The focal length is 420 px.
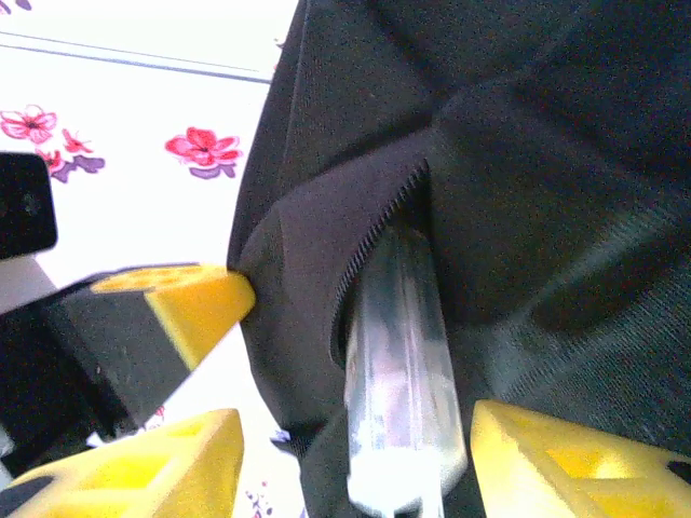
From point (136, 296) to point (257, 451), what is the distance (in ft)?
1.921

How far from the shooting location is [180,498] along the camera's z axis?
63 millimetres

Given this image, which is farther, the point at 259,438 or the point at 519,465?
the point at 259,438

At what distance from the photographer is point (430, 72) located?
12.6 centimetres

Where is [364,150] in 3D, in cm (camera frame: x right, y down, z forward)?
(0.5, -3.7, 14.1)

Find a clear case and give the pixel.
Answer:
[397,378]

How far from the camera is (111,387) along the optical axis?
0.165 metres

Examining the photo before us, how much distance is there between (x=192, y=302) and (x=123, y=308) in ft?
0.080

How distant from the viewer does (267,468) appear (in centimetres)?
66.1

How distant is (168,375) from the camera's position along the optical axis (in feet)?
0.528

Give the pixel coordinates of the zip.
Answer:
(373, 232)

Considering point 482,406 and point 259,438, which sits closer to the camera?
point 482,406

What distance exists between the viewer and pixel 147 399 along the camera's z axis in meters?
0.164

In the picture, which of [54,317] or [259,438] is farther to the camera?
[259,438]

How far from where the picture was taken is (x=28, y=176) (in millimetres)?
174

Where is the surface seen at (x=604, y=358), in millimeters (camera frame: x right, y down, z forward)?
(53, 20, 86)

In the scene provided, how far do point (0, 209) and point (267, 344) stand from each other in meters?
0.116

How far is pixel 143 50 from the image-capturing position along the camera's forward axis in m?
0.636

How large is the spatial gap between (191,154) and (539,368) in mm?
677
